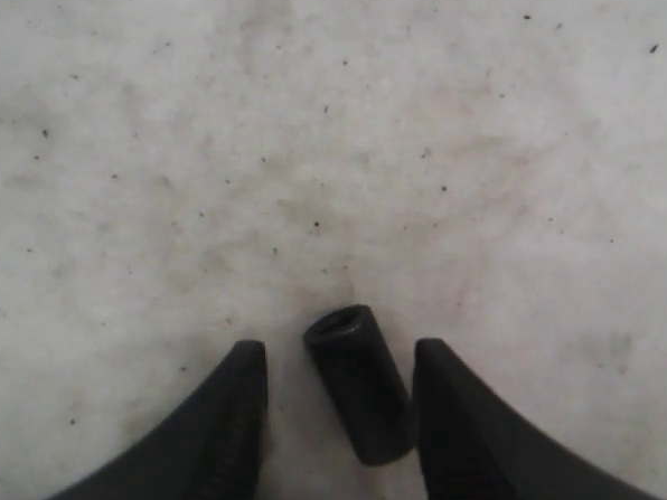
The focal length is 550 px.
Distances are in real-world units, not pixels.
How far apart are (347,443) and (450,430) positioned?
0.060 metres

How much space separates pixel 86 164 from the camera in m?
0.129

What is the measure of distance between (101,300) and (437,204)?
8.5cm

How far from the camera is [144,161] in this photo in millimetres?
130

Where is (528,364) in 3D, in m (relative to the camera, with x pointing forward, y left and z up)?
(0.147, -0.052, -0.030)

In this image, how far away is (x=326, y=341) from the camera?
0.126m

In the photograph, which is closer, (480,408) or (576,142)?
(480,408)

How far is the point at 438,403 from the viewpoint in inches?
3.88

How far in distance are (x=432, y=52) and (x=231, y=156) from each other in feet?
0.180

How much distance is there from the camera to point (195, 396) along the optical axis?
91mm

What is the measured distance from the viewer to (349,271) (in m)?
0.139

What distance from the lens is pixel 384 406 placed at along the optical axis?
12.9 cm

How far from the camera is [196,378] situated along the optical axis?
0.140 m

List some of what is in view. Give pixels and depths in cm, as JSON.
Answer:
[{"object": "sleeve", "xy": [360, 383], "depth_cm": 12.7}]

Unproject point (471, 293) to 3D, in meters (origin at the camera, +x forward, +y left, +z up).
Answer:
(0.143, -0.036, -0.011)

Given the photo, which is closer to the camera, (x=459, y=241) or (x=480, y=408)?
(x=480, y=408)

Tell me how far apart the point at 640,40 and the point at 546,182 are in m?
0.042
